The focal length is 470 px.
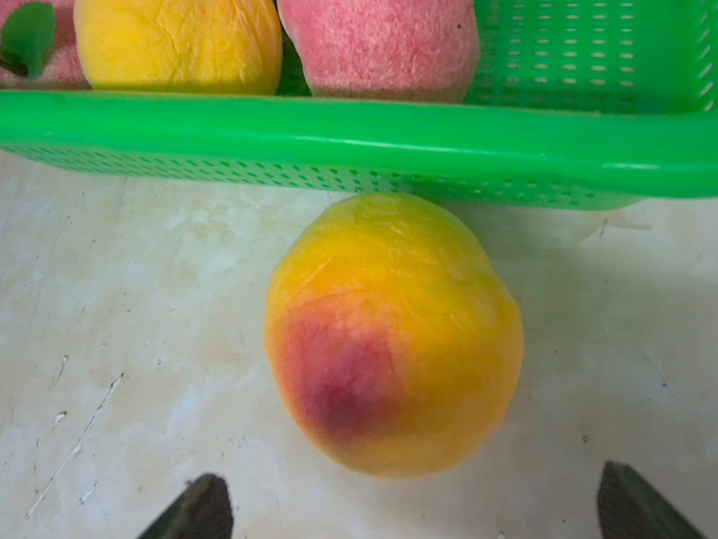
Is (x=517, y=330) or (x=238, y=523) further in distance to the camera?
(x=238, y=523)

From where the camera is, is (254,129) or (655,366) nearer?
(254,129)

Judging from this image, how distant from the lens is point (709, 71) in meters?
0.153

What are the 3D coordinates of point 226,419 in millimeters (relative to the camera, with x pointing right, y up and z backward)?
(-51, -54, -201)

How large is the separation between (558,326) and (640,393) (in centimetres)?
3.3

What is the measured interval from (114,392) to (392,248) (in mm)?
157

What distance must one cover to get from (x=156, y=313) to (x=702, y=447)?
219 millimetres

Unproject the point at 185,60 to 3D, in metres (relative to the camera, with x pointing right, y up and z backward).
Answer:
(-0.063, 0.073, -0.178)

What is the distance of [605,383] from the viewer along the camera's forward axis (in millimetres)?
157

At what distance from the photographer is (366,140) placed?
103 millimetres

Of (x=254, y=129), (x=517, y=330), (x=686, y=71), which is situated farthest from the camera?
(x=686, y=71)

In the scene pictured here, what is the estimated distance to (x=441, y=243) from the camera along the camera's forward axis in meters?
0.129

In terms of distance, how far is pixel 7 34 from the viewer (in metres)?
0.207

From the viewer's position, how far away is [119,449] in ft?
0.696

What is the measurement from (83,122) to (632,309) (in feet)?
0.587

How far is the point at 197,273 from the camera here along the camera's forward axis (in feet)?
0.744

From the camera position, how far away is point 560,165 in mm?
89

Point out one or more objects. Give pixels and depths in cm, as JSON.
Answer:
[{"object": "green basket", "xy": [338, 135], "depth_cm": 10.5}]
